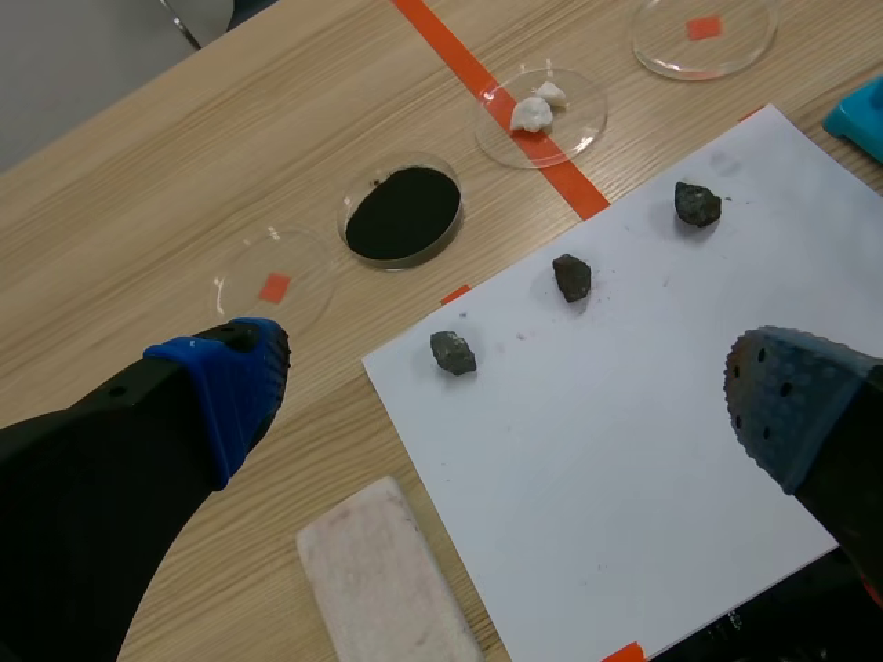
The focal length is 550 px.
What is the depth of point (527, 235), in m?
0.344
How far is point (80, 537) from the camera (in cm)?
6.6
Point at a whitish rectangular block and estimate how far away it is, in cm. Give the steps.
Location: (380, 581)
Opposite edges: (325, 623), (438, 566)
Apparent span = sqrt((438 - 325)^2 + (623 - 566)^2) = 127 px
Actual span: about 6.5 cm
Distance = focal length * actual span / apparent span = 550 * 6.5 / 127 = 28.1 cm
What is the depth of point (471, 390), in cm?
31.3
